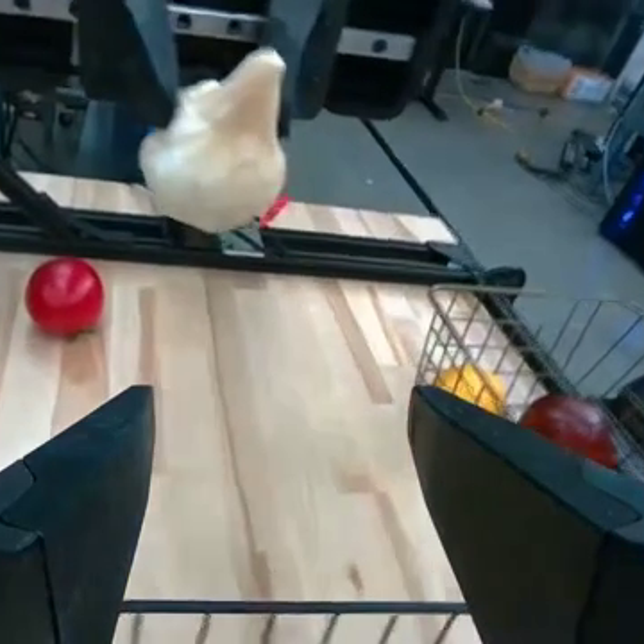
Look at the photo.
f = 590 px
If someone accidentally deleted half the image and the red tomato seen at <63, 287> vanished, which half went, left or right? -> left
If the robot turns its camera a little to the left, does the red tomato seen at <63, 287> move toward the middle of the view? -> yes
